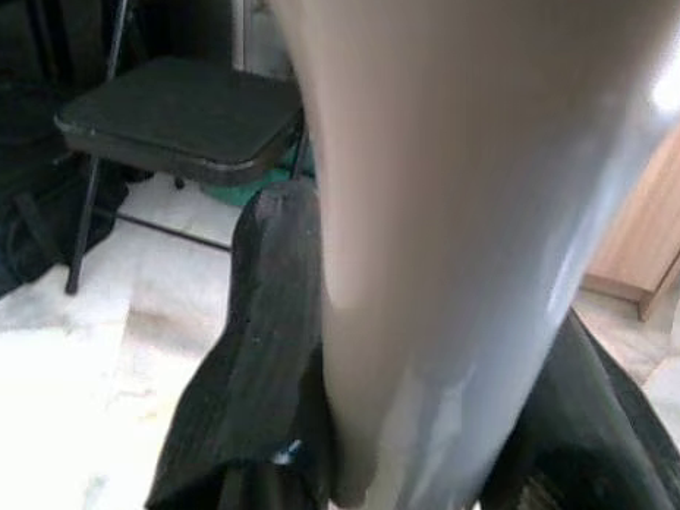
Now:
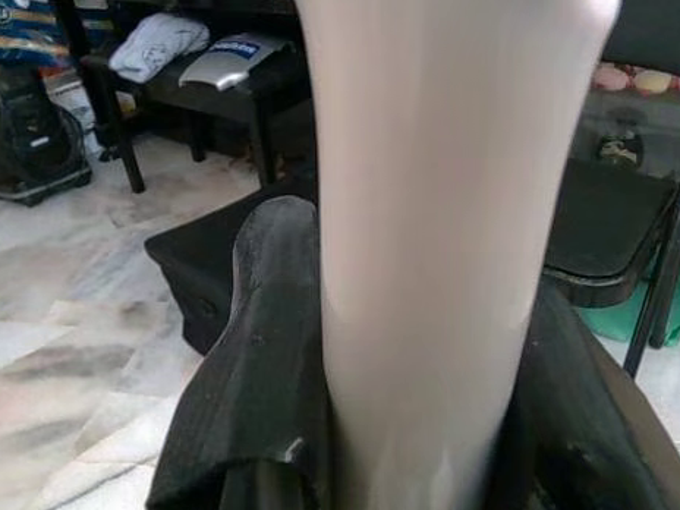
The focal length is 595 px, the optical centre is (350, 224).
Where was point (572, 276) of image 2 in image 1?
[211, 162]
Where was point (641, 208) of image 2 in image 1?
[283, 111]
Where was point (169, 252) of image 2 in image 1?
out of view
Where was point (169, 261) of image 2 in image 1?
out of view
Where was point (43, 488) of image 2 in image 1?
out of view
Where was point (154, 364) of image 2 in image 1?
out of view
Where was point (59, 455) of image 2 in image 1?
out of view
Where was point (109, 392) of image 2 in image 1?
out of view
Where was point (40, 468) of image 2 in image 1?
out of view
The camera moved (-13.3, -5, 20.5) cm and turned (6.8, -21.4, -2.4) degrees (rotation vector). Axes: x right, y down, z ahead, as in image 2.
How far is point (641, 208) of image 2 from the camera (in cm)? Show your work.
Same point in image 1: (283, 111)
Lens distortion: small
With the camera's turn undone = (283, 111) rotated by (-6.8, 21.4, 2.4) degrees = (512, 183)
Parallax in x = 512 - 641 = -129 px
Pixels from centre = 512 - 350 = 162 px
Depth = (focal length * move right - pixels from centre * move ahead) / parallax = (595 * (-13.3) - 162 * 20.5) / (-129) = (-7913.5 - 3321) / (-129) = -11234.5 / (-129) = 87.1 cm
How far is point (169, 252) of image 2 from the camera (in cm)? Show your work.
Same point in image 1: out of view, so can't triangulate
Depth by eye: about 112.5 cm
